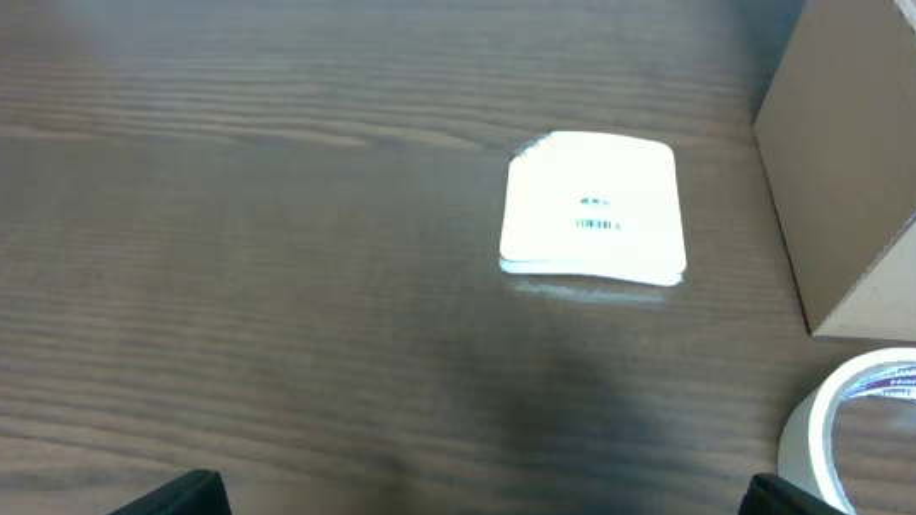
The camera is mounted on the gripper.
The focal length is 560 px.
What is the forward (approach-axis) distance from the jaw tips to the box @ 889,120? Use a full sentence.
Along where the gripper points, the separation between its tips and the box @ 889,120 is 117 millimeters.
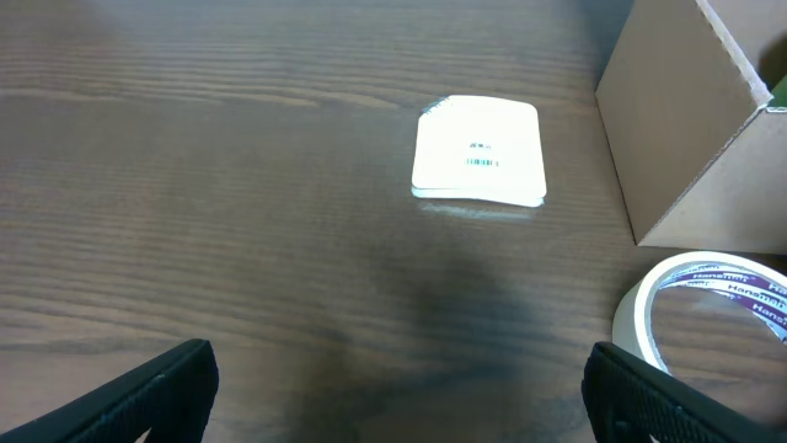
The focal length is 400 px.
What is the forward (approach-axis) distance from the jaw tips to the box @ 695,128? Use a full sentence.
Along where the gripper points, the separation between its tips and the box @ 695,128 is 106 millimeters.
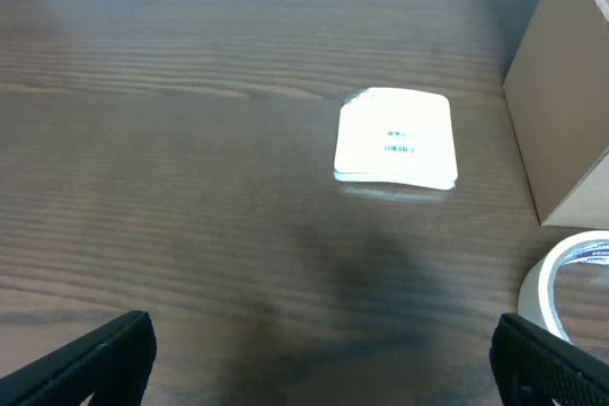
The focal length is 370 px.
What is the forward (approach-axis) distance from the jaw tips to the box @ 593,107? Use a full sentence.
Along where the gripper points, the separation between its tips and the box @ 593,107 is 109 millimeters.
